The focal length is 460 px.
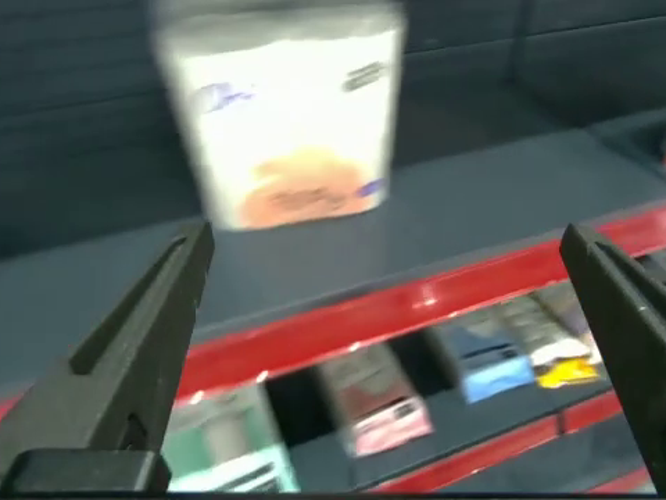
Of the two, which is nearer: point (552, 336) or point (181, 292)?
point (181, 292)

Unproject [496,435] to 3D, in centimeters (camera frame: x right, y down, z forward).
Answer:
(24.8, 28.2, 67.8)

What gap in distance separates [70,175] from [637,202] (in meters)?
0.579

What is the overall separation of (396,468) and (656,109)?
0.586m

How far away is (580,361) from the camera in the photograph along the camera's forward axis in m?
0.729

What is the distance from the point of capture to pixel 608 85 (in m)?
0.592

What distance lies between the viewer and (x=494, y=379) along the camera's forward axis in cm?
70.5

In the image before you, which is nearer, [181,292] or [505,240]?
[181,292]

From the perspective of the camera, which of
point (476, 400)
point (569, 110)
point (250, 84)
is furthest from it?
point (476, 400)

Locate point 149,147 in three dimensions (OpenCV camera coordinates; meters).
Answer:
(-0.213, -0.119, 0.543)

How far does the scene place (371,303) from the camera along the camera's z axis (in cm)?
36.1

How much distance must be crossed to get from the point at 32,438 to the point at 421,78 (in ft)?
2.012

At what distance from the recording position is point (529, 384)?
0.725m

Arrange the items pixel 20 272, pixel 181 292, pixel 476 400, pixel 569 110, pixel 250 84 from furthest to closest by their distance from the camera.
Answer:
pixel 476 400 > pixel 569 110 > pixel 20 272 > pixel 250 84 > pixel 181 292

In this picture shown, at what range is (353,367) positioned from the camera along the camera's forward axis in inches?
29.06

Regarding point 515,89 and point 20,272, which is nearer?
point 20,272

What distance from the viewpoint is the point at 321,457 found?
2.194 feet

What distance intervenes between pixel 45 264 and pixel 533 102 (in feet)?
1.867

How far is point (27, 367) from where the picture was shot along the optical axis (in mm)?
333

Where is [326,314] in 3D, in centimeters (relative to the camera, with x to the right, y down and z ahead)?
(-0.4, 5.0, 35.6)

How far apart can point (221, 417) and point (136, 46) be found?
47.6cm

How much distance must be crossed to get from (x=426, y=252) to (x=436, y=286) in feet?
0.097

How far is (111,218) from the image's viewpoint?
45.1 centimetres
